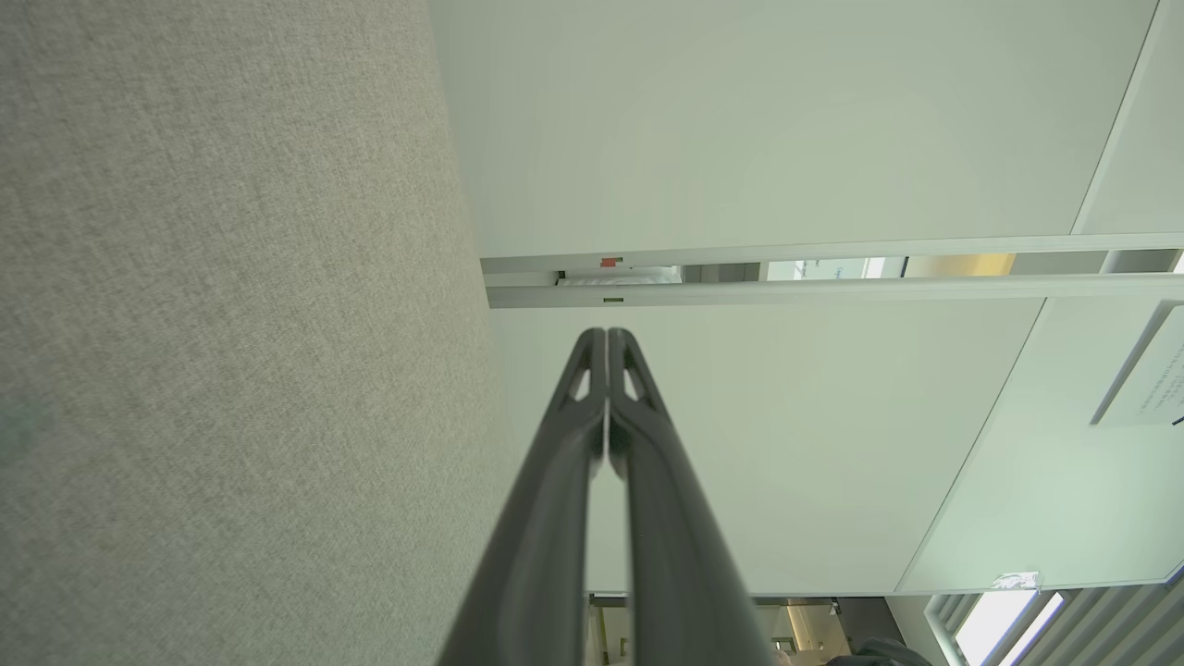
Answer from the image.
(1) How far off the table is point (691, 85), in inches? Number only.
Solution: 8.4
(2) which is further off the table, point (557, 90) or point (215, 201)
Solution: point (557, 90)
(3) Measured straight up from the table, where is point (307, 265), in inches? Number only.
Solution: 0.0
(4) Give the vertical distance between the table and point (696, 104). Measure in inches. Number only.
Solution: 8.7
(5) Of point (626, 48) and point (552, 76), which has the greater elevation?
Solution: point (626, 48)
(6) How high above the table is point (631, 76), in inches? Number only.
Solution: 5.2
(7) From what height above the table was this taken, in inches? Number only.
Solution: 6.0
